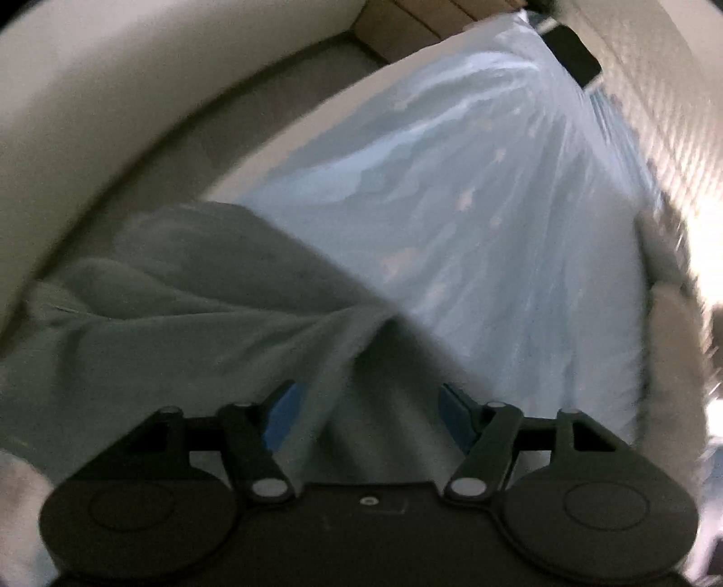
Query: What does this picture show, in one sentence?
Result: A dark gripper is held above a bed with a wrinkled light blue sheet and a rumpled piece of grey-green fabric lying across it.
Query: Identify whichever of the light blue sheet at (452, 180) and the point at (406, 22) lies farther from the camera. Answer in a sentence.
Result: I'd go with the point at (406, 22).
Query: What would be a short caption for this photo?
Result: Grey-green fabric on a blue bed
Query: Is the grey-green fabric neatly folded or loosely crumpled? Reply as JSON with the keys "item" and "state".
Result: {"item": "grey-green fabric", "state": "loosely crumpled"}
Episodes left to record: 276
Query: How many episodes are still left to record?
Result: 276 episodes
